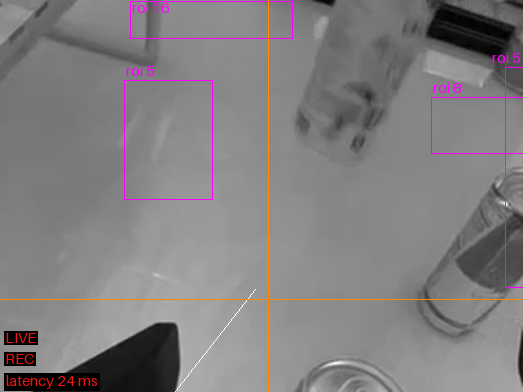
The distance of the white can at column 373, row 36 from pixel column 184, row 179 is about 18.9 cm.
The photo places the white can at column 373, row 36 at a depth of 42.1 cm.
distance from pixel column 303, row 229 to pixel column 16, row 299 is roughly 22.1 cm
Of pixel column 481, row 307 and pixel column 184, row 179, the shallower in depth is pixel column 481, row 307.
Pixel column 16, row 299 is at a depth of 37.7 cm.
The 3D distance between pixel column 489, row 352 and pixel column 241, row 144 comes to 27.6 cm.
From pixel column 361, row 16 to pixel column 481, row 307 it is 22.5 cm.
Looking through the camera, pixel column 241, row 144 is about 52.6 cm away.
